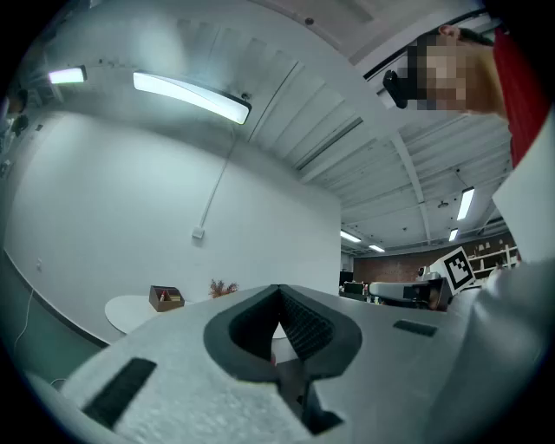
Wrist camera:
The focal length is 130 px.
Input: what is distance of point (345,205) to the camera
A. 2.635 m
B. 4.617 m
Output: A. 2.635 m
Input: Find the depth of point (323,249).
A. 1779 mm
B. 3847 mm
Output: A. 1779 mm
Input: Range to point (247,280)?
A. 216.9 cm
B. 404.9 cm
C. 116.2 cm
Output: C. 116.2 cm
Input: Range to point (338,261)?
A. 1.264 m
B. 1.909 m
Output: B. 1.909 m
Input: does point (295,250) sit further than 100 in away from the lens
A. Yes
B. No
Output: B. No
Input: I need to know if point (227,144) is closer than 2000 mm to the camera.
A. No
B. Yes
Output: B. Yes
